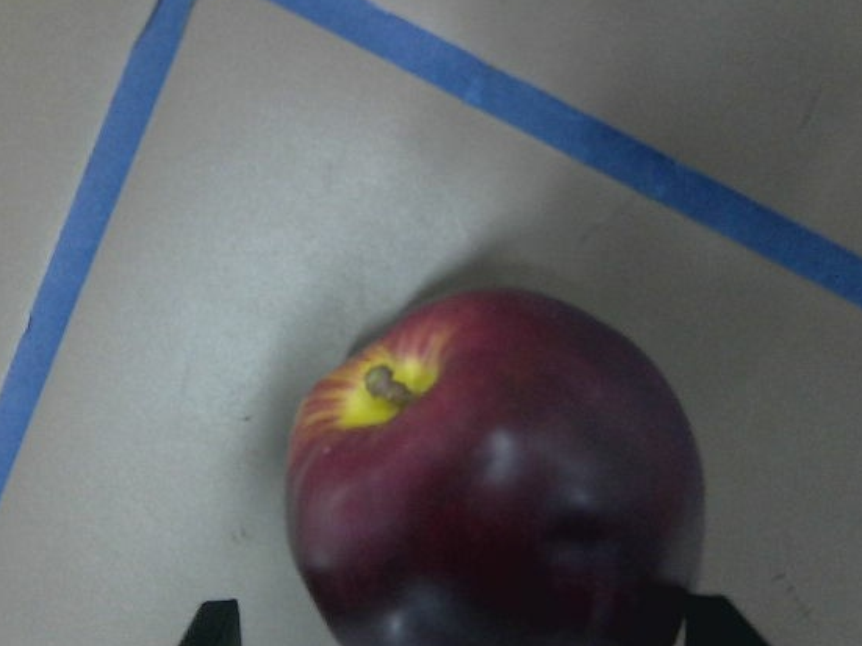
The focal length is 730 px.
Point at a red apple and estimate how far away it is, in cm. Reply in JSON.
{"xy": [495, 471], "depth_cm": 12.9}
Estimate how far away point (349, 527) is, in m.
0.135
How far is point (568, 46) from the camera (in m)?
0.160
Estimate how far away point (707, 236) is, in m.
0.167
